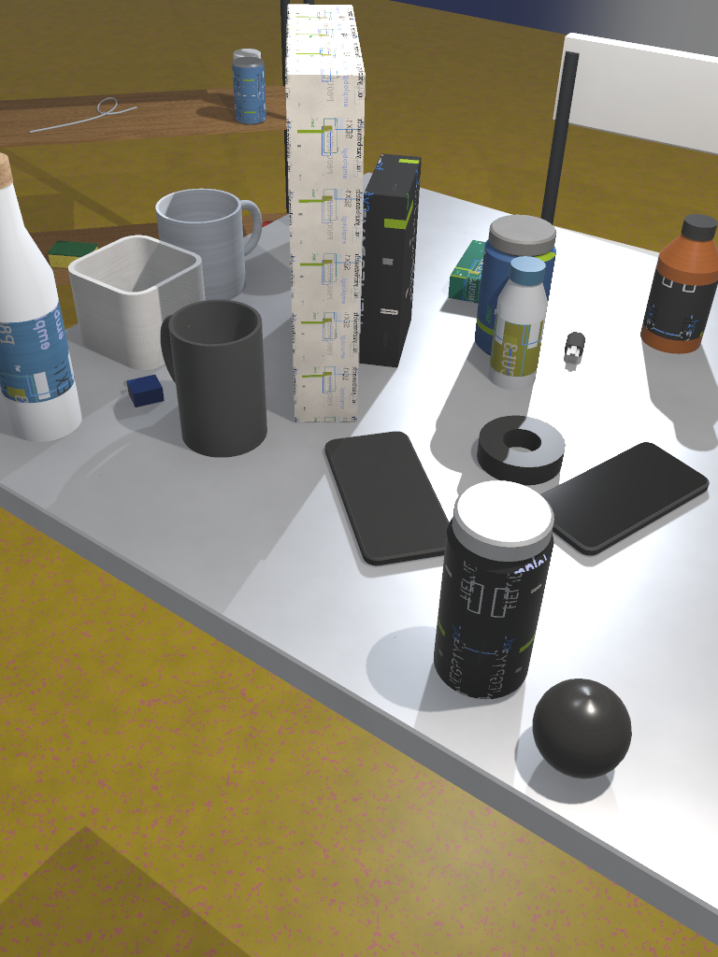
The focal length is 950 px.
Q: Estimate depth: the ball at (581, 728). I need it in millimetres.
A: 531
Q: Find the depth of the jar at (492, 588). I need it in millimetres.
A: 538
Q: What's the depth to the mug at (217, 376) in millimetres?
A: 743
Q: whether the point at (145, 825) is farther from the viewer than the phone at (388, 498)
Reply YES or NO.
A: YES.
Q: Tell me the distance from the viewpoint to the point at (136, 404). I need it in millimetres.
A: 846
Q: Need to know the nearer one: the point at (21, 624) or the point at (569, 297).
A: point at (569, 297)
